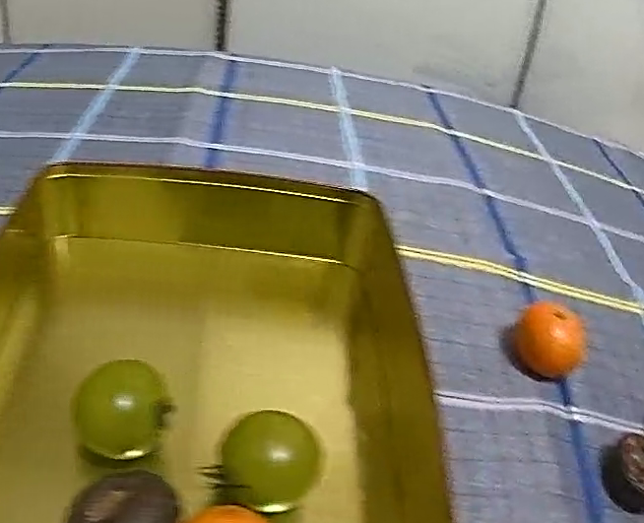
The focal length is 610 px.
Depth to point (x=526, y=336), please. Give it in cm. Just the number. 30.2
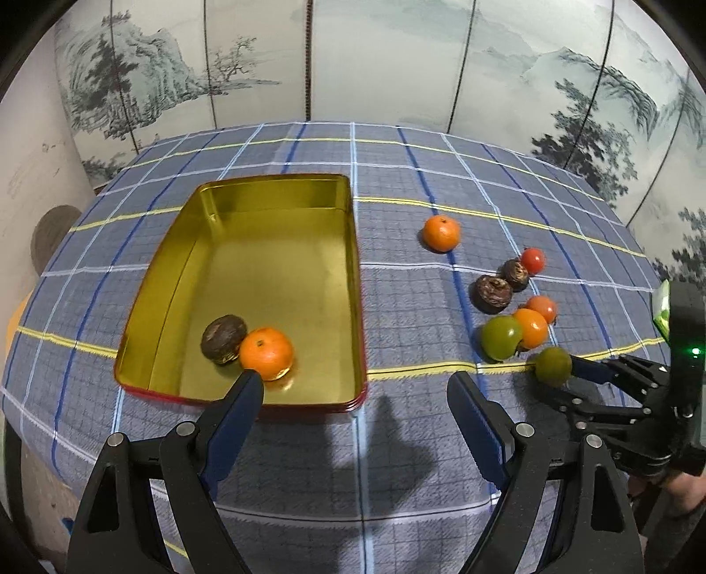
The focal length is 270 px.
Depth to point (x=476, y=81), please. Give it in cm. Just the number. 62.0
